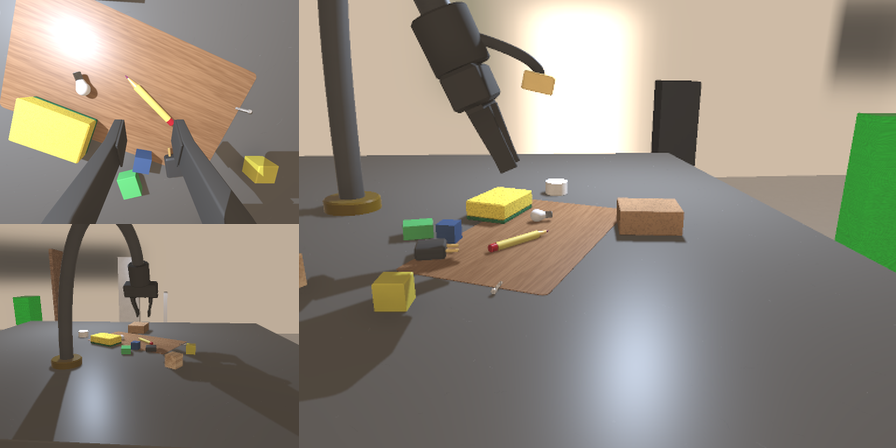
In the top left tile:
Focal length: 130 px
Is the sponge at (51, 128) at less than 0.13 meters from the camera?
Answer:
no
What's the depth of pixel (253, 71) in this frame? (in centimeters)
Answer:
20.0 centimeters
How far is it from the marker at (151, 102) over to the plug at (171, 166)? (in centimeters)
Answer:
11.4 centimeters
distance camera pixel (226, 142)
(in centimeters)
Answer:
22.6 centimeters
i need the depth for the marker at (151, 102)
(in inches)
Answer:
7.8 inches
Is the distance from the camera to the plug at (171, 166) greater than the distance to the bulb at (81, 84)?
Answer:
yes
